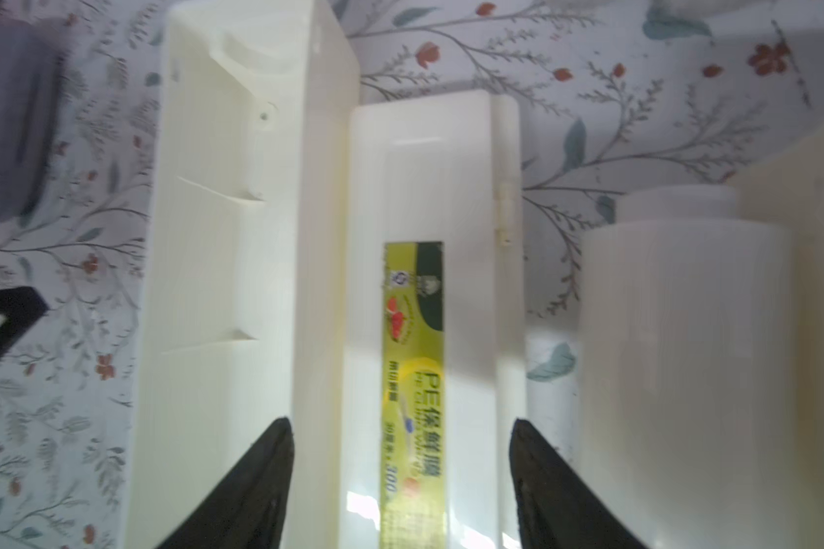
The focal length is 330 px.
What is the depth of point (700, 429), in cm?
11.1
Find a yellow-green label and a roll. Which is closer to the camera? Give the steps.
Yellow-green label: pixel (413, 503), depth ≈ 14.8 cm
Roll: pixel (685, 451), depth ≈ 11.2 cm
Comparison: 11.2 < 14.8
Answer: roll
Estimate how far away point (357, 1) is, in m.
0.225
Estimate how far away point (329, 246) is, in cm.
15.9
